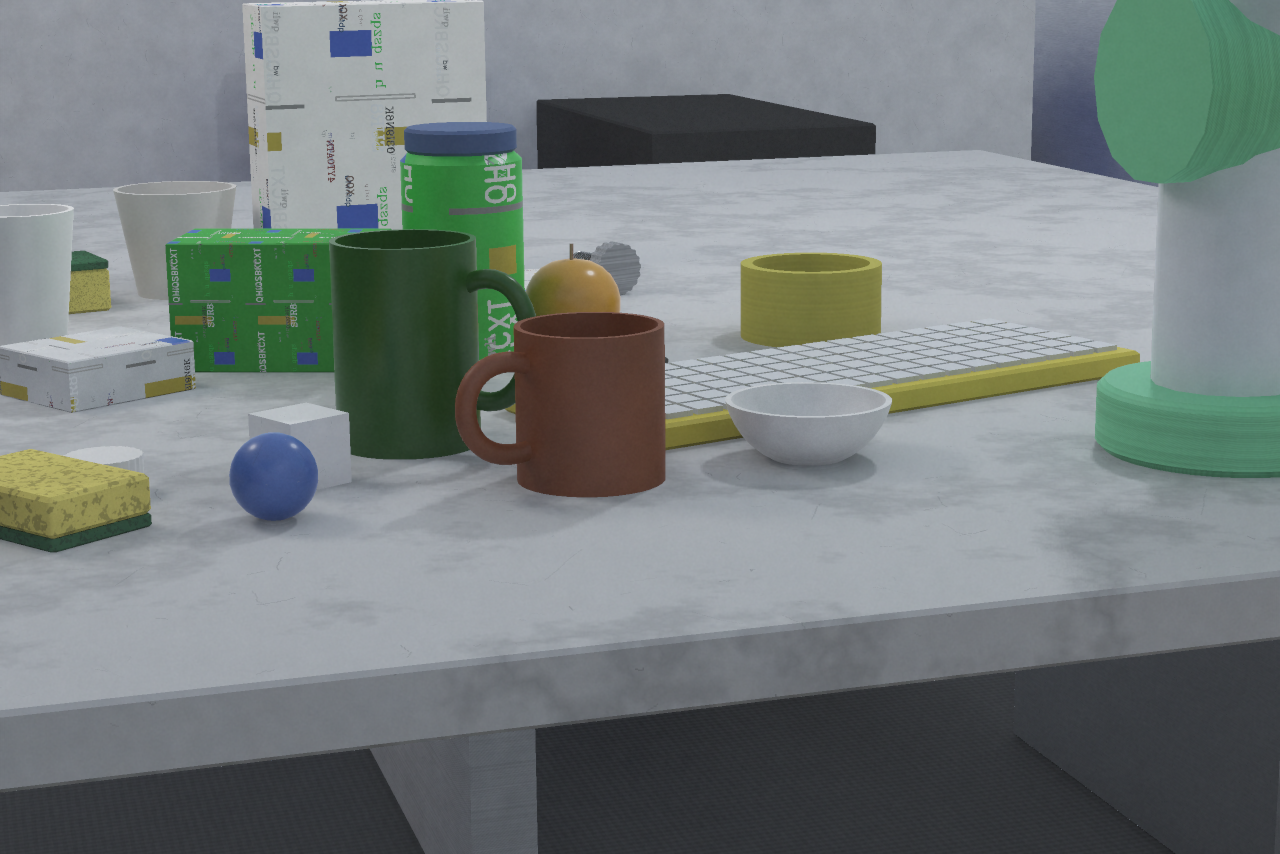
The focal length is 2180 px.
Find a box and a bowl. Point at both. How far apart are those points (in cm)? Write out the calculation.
Box: at (254, 298), depth: about 130.9 cm
Bowl: at (808, 432), depth: about 105.4 cm
Difference in the image plane: about 32.3 cm
Depth difference = 130.9 - 105.4 = 25.5 cm
Straight-line distance = sqrt(difference in the image plane^2 + depth difference^2) = sqrt(32.3^2 + 25.5^2) = 41.2 cm
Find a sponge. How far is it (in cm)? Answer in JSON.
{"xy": [68, 500], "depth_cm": 94.1}
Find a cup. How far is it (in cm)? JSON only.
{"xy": [167, 223], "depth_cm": 155.9}
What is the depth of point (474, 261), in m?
1.108
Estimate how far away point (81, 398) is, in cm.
121.6
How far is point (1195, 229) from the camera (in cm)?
105.4
